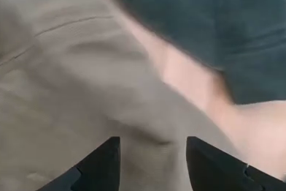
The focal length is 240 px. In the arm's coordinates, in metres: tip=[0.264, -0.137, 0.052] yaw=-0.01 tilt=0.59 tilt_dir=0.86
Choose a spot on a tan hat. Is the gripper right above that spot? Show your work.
Tan hat: pixel (44, 105)
Where the gripper would land: (113, 143)
Offset right in the image ≈ -0.047 m
Offset up in the image ≈ 0.025 m
Image right, in the arm's axes = (cos(yaw), sin(yaw)) = (cos(-0.01), sin(-0.01)) = (1.000, -0.010)
Image up, in the arm's axes = (-sin(yaw), cos(yaw)) = (0.010, 1.000)
Move = offset right × image right + offset up × image up = -0.047 × (1.000, -0.010) + 0.025 × (0.010, 1.000) = (-0.047, 0.025) m
Target = tip + move = (0.264, -0.137) + (-0.047, 0.025) = (0.217, -0.112) m
Length of the move = √((-0.047)² + 0.025²) = 0.053 m
Lined up (within 0.02 m)? 0.053 ≥ 0.02, so no
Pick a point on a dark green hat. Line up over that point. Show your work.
Dark green hat: pixel (227, 24)
Where the gripper would land: (113, 143)
Offset right in the image ≈ 0.099 m
Offset up in the image ≈ 0.100 m
Image right, in the arm's axes = (cos(yaw), sin(yaw)) = (cos(-0.01), sin(-0.01)) = (1.000, -0.010)
Image up, in the arm's axes = (-sin(yaw), cos(yaw)) = (0.010, 1.000)
Move = offset right × image right + offset up × image up = 0.099 × (1.000, -0.010) + 0.100 × (0.010, 1.000) = (0.100, 0.099) m
Target = tip + move = (0.264, -0.137) + (0.100, 0.099) = (0.364, -0.038) m
Length of the move = √(0.100² + 0.099²) = 0.141 m
Lined up before the move (within 0.02 m)? 0.141 ≥ 0.02, so no
